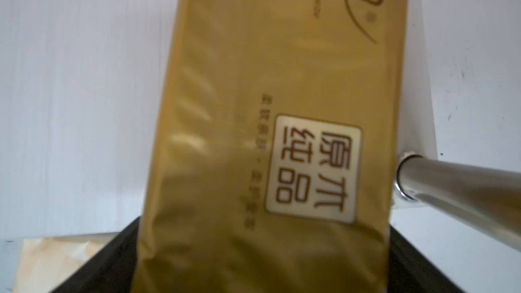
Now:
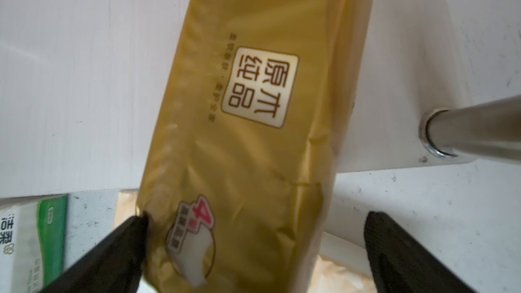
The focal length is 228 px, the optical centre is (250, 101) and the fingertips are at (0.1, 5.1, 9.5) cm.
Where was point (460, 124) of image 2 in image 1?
[438, 180]
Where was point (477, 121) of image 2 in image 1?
[458, 186]
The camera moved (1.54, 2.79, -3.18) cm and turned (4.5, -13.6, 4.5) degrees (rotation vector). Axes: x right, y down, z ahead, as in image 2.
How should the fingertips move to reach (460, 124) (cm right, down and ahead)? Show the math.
In image 1: (438, 180)
Lens distortion: small
Without the rotation = (438, 180) rotated by (-4.5, 13.6, -4.5) degrees = (573, 205)
Disparity in x = 573 - 460 = 113 px
Pixels from centre = 573 - 250 = 323 px
Depth = (focal length · move right - pixels from centre · move ahead) / disparity = (228 · 1.54 - 323 · (-3.18)) / 113 = (351.12 - (-1027.14)) / 113 = 1378.26 / 113 = 12.2 cm
Right of the camera = (x - centre x) · depth / focal length = (460 - 250) · 12.2 / 228 = 11.2 cm
Down from the camera = (y - centre y) · depth / focal length = (124 - 101) · 12.2 / 228 = 1.2 cm
Offset = (right, down, depth) - fingertips = (11.2, 1.2, 12.2) - (0.1, 5.1, 9.5) = (11.1, -3.9, 2.7) cm
Between the fingers? no
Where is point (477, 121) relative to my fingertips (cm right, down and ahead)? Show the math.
In image 1: (458, 186)
Lens distortion: small
Without the rotation = (458, 186) rotated by (-4.5, 13.6, -4.5) degrees = (611, 214)
Disparity in x = 611 - 477 = 134 px
Pixels from centre = 611 - 250 = 361 px
Depth = (focal length · move right - pixels from centre · move ahead) / disparity = (228 · 1.54 - 361 · (-3.18)) / 134 = (351.12 - (-1147.98)) / 134 = 1499.1 / 134 = 11.2 cm
Right of the camera = (x - centre x) · depth / focal length = (477 - 250) · 11.2 / 228 = 11.2 cm
Down from the camera = (y - centre y) · depth / focal length = (121 - 101) · 11.2 / 228 = 1.0 cm
Offset = (right, down, depth) - fingertips = (11.2, 1.0, 11.2) - (0.1, 5.1, 9.5) = (11.1, -4.1, 1.7) cm
Between the fingers? no
